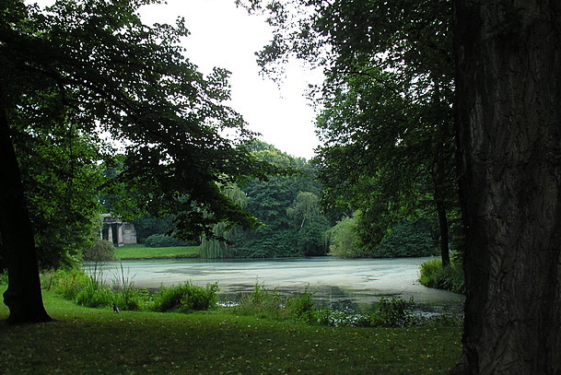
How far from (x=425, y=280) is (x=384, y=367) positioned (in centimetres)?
1746

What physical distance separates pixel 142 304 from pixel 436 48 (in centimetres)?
1073

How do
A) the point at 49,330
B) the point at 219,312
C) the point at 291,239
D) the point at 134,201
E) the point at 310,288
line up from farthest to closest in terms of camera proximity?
the point at 291,239, the point at 310,288, the point at 219,312, the point at 134,201, the point at 49,330

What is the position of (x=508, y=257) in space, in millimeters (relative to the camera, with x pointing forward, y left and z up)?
(4600, -1852, -571)

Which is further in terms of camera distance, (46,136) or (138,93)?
(46,136)

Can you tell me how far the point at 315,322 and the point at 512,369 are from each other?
8441 millimetres

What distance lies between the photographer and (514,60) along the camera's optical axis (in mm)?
4716

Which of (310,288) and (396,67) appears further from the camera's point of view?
(310,288)

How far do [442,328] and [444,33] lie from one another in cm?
573

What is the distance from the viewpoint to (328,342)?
8.37 m

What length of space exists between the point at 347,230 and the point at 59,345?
123 ft

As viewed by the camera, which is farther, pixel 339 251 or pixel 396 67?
pixel 339 251

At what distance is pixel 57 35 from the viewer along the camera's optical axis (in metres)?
10.6

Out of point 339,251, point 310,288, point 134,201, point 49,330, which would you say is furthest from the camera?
point 339,251

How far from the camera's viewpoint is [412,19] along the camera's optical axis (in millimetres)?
10732

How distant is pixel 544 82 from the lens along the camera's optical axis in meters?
4.64

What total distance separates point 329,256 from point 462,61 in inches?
1958

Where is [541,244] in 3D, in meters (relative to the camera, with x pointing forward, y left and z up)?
(4.51, -2.07, -0.46)

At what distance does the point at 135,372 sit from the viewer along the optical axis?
6386 millimetres

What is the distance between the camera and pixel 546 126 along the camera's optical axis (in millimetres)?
4594

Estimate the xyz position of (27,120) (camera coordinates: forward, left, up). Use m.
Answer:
(11.88, 5.46, 1.45)

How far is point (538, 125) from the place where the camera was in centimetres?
461

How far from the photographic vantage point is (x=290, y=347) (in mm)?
7904
